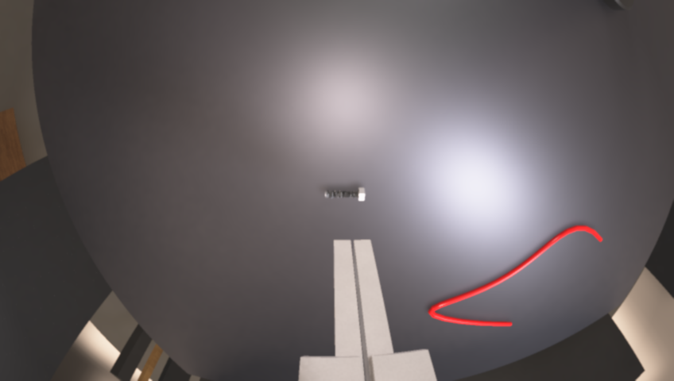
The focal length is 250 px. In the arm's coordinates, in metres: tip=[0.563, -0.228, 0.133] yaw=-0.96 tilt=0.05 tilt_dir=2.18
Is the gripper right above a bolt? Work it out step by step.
Bolt: pixel (347, 194)
Spot straight below the gripper: (349, 195)
Error right in the image ≈ -0.002 m
Error up in the image ≈ 0.005 m
Image right, in the arm's axes = (cos(yaw), sin(yaw)) = (cos(-0.96), sin(-0.96)) = (0.574, -0.819)
Image up, in the arm's axes = (-sin(yaw), cos(yaw)) = (0.819, 0.574)
Move = error right × image right + error up × image up = -0.002 × (0.574, -0.819) + 0.005 × (0.819, 0.574) = (0.003, 0.005) m
New position = tip + move = (0.563, -0.228) + (0.003, 0.005) = (0.566, -0.223) m
Distance to move = √(0.003² + 0.005²) = 0.006 m
Lined up (within 0.02 m)? 0.006 < 0.02, so yes
